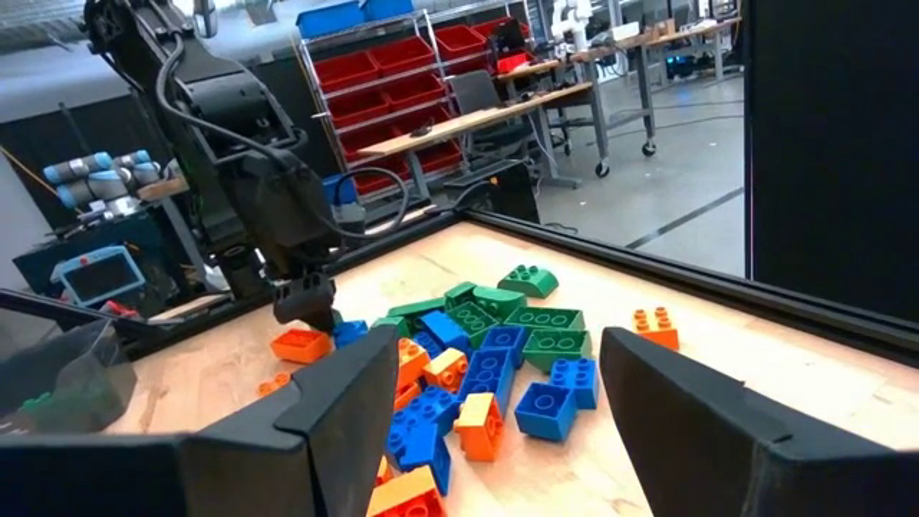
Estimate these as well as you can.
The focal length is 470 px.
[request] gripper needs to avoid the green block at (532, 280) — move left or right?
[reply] Left
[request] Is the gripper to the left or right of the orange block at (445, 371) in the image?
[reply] Right
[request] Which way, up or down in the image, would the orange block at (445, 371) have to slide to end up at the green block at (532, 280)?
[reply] Up
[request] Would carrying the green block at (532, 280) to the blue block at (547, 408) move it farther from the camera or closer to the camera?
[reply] Closer
